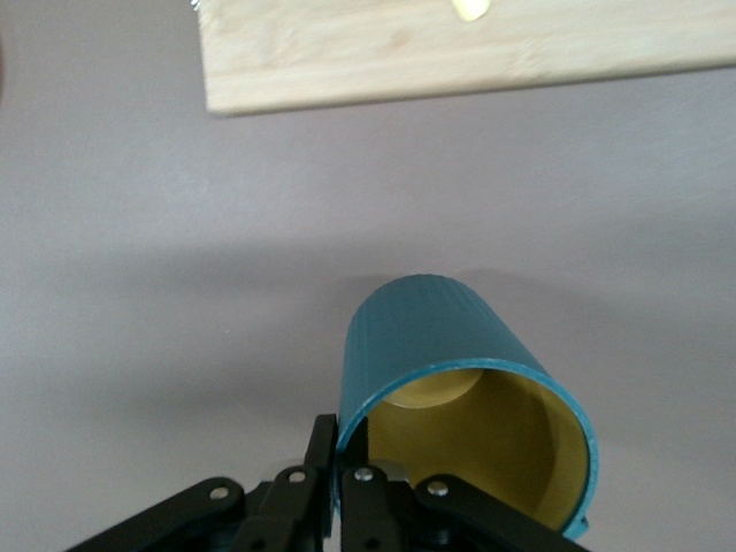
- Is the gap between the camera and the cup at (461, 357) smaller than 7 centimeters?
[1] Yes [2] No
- 2
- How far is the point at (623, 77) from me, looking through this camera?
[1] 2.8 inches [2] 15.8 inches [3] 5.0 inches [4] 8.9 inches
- 4
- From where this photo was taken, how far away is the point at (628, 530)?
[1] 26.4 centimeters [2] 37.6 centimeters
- 1
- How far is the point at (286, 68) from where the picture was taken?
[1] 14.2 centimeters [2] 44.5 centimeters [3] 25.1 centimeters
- 3
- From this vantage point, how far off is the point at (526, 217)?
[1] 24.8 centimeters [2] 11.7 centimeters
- 1
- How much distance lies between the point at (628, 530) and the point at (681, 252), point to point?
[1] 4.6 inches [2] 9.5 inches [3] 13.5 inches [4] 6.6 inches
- 4
